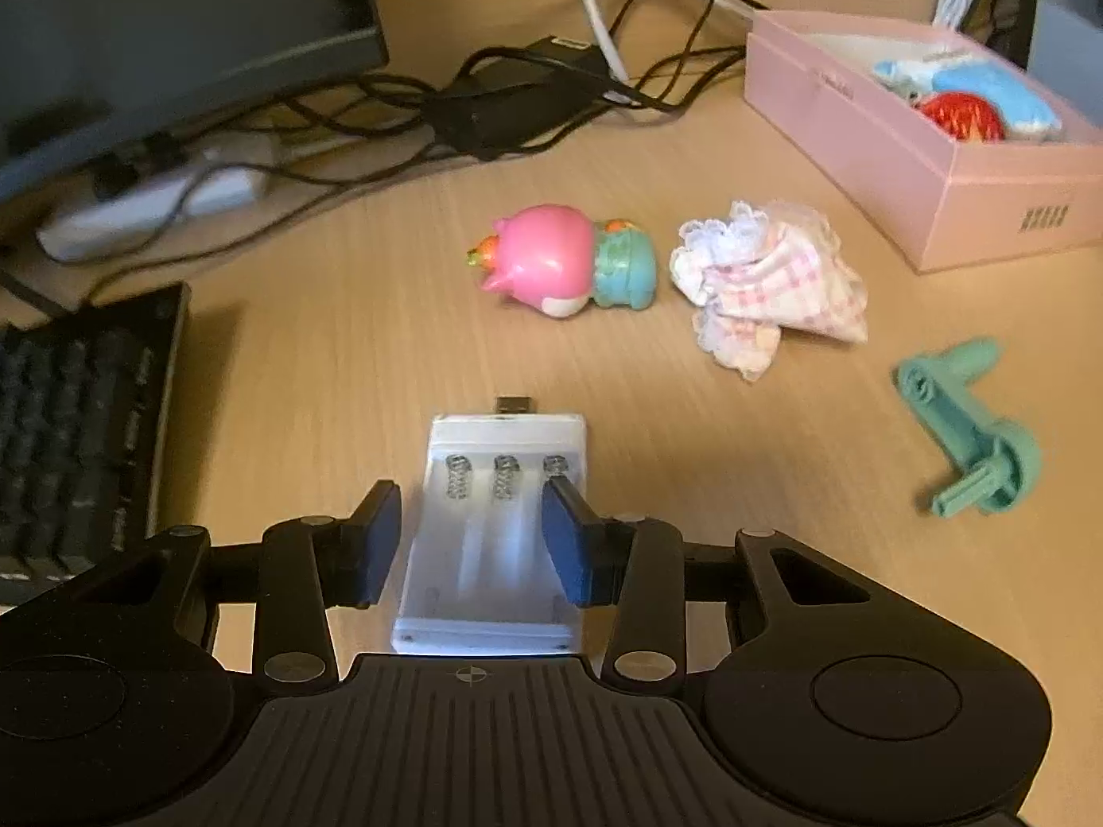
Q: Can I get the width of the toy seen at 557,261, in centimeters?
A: 4.2 centimeters
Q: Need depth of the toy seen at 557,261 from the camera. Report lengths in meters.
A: 0.211 meters
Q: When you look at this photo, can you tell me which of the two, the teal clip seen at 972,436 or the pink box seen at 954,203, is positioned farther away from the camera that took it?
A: the pink box
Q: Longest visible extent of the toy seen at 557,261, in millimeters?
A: 68 millimeters
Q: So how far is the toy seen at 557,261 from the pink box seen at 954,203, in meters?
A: 0.182 meters
